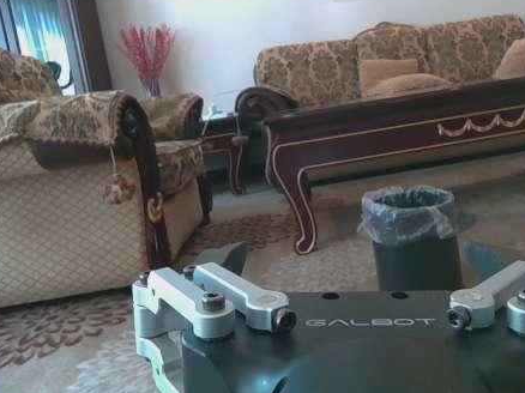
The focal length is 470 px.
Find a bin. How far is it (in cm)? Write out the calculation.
Location: (410, 234)
Endpoints: (370, 242), (455, 236)
Size in pixels = sqrt((455 - 370)^2 + (242 - 236)^2) = 85 px
Physical size: about 20.2 cm
Depth = focal length * physical size / size in pixels = 470 * 20.2 / 85 = 111.7 cm
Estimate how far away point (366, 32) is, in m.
3.59
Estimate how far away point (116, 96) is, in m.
1.29
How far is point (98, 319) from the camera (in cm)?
139.2
